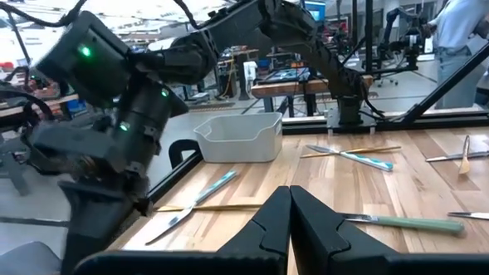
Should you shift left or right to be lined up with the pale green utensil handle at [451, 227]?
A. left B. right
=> B. right
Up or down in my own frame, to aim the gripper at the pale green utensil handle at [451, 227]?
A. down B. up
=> A. down
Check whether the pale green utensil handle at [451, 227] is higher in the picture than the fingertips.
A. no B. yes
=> A. no
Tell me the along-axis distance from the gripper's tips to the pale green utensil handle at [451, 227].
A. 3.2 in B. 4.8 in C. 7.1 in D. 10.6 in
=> C. 7.1 in
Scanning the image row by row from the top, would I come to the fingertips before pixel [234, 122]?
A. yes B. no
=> B. no
